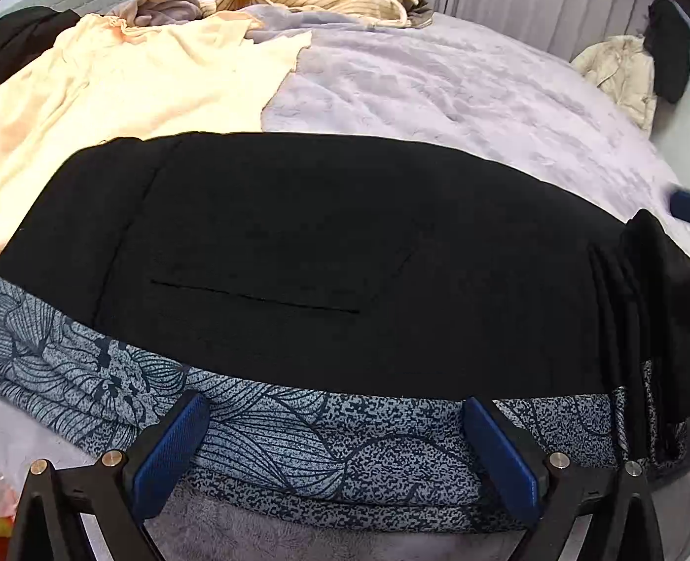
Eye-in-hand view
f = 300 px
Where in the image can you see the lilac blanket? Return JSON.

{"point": [455, 93]}

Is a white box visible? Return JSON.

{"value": false}

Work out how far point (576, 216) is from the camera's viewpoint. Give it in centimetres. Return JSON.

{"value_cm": 14.8}

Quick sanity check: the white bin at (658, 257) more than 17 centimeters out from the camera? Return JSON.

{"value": null}

